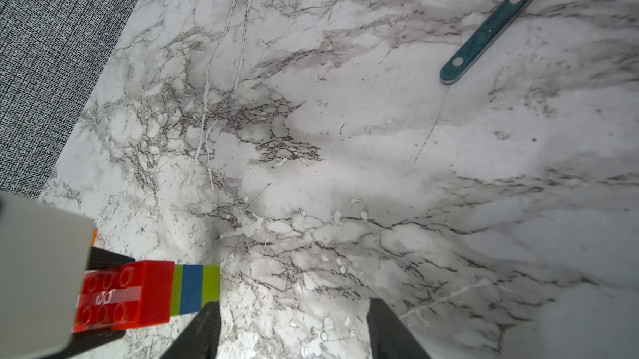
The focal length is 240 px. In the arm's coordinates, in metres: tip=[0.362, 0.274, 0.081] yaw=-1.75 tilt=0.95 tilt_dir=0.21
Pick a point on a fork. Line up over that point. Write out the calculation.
Fork: at (493, 32)
Going straight down, the gripper lands at: (343, 306)
Gap right in the picture ≈ 0.113 m
Gap up in the picture ≈ 0.152 m
Picture right, in the arm's axes = (cos(yaw), sin(yaw)) = (cos(-1.75), sin(-1.75)) = (-0.178, -0.984)
Picture up, in the arm's axes = (-sin(yaw), cos(yaw)) = (0.984, -0.178)
Move = gap right * picture right + gap up * picture up = 0.113 * (-0.178, -0.984) + 0.152 * (0.984, -0.178) = (0.129, -0.138) m
Goal = tip + move = (0.362, 0.274) + (0.129, -0.138) = (0.491, 0.136) m
Distance to move = sqrt(0.129^2 + (-0.138)^2) = 0.189 m
Lined up before moving (within 0.02 m)? 0.189 >= 0.02, so no
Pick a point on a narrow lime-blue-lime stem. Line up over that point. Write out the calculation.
Narrow lime-blue-lime stem: at (196, 288)
Going straight down, the gripper lands at: (343, 306)
Gap right in the picture ≈ -0.104 m
Gap up in the picture ≈ 0.009 m
Picture right, in the arm's axes = (cos(yaw), sin(yaw)) = (cos(-1.75), sin(-1.75)) = (-0.178, -0.984)
Picture up, in the arm's axes = (-sin(yaw), cos(yaw)) = (0.984, -0.178)
Move = gap right * picture right + gap up * picture up = -0.104 * (-0.178, -0.984) + 0.009 * (0.984, -0.178) = (0.027, 0.101) m
Goal = tip + move = (0.362, 0.274) + (0.027, 0.101) = (0.389, 0.375) m
Distance to move = sqrt(0.027^2 + 0.101^2) = 0.105 m
Lined up before moving (within 0.02 m)? 0.105 >= 0.02, so no
